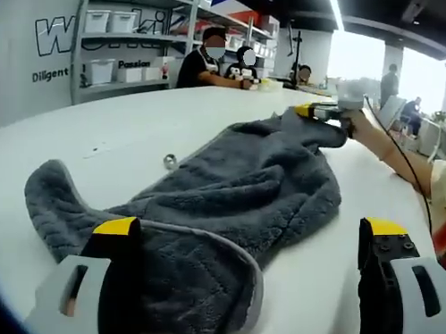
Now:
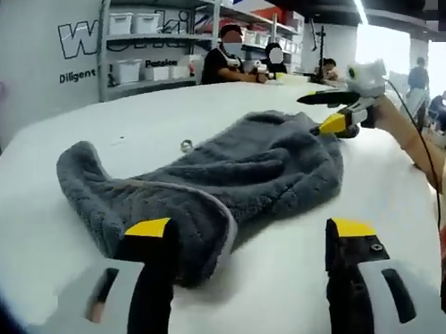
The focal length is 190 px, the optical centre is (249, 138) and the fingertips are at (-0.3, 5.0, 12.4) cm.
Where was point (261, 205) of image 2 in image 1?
[273, 238]
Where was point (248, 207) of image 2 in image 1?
[261, 243]
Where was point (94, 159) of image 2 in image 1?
[66, 182]
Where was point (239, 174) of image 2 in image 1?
[238, 200]
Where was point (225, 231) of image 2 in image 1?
[250, 281]
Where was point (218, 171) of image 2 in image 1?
[215, 198]
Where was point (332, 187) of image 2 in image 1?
[336, 206]
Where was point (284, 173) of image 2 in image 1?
[282, 194]
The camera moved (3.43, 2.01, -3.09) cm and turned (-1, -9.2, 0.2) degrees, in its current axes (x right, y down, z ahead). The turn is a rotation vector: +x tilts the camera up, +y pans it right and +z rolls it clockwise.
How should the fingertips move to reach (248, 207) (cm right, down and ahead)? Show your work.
Same point in image 1: (261, 243)
Lens distortion: large, but it mostly cancels out here
With the camera's turn undone = (261, 243) rotated by (1, 9.2, -0.2) degrees = (292, 241)
Shift in x = 292 − 248 = 44 px
Pixels from centre = 292 − 249 = 43 px
Depth = (focal length × move right − pixels from centre × move ahead) ÷ shift = (190 × 3.43 − 43 × (-3.09)) ÷ 44 = (651.7 − (-132.87)) ÷ 44 = 784.57 ÷ 44 = 17.8 cm
Right of the camera ≈ -0.1 cm
Down from the camera ≈ 6.8 cm
From the fingertips = (right, down, depth) − fingertips = (-0.1, 6.8, 17.8) − (-0.3, 5.0, 12.4) = (0.2, 1.8, 5.4) cm
If I closed now, would that point be between the fingertips? no
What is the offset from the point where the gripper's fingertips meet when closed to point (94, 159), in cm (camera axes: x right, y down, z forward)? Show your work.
Same point in image 1: (66, 182)
Lens distortion: too large to triangulate
Depth ≈ 19.2 cm
Right of the camera ≈ -20.9 cm
Down from the camera ≈ 2.8 cm
From the fingertips = (right, down, depth) − fingertips = (-20.9, 2.8, 19.2) − (-0.3, 5.0, 12.4) = (-20.6, -2.2, 6.8) cm
If I closed now, would that point be between the fingertips? no
